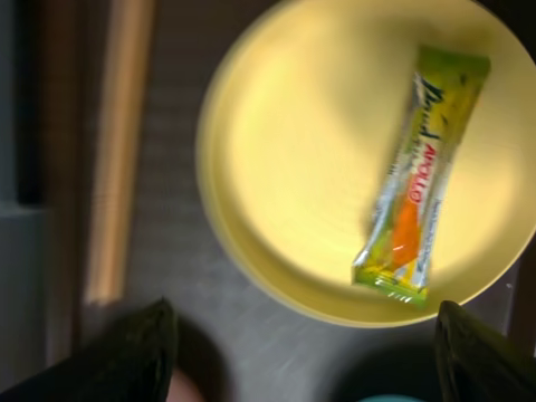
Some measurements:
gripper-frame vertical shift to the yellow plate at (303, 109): 3 centimeters up
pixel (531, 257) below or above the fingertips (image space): above
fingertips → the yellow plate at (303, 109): 13 centimeters
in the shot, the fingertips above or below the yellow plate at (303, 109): below
